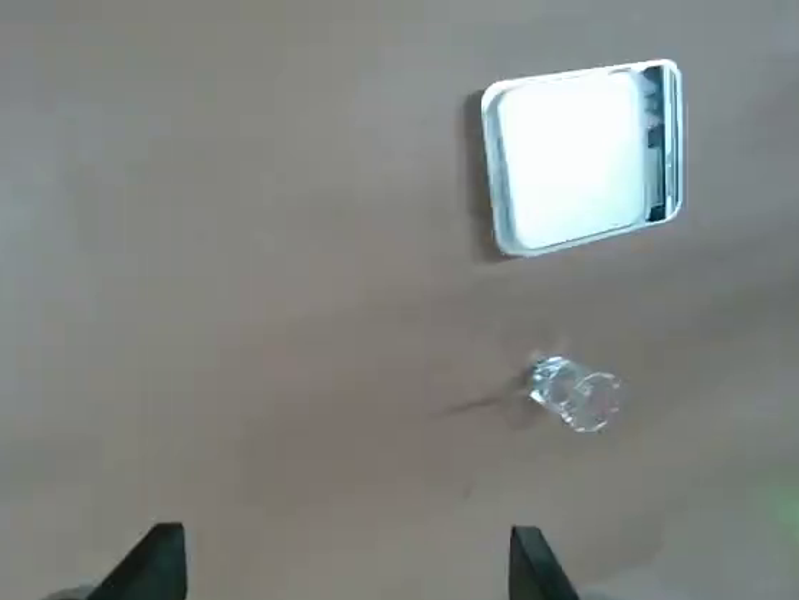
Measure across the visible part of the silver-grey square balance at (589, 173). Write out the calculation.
Physical span ≈ 14.4 cm
Opposite edges: (576, 70), (598, 237)
Span in the image = √((598 − 576)² + (237 − 70)²) = 168 px
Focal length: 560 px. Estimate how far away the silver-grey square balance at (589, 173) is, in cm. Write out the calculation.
Distance from the camera = focal length × physical span ÷ span in the image = 560 × 14.4 ÷ 168 = 48.0 cm
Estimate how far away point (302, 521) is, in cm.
53.6
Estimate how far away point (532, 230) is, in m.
0.489
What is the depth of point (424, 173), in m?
0.487
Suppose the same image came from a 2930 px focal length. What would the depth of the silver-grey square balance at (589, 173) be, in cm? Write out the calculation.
Distance from the camera = focal length × physical span ÷ span in the image = 2930 × 14.4 ÷ 168 = 251.1 cm
